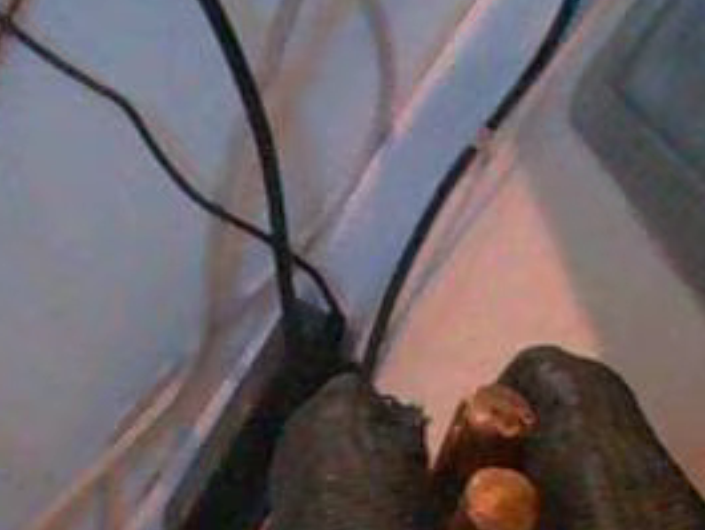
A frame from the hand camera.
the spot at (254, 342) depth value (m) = 0.482
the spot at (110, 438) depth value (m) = 0.508
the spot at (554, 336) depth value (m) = 0.311
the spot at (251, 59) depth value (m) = 0.422
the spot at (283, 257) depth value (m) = 0.418
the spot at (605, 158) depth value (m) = 0.341
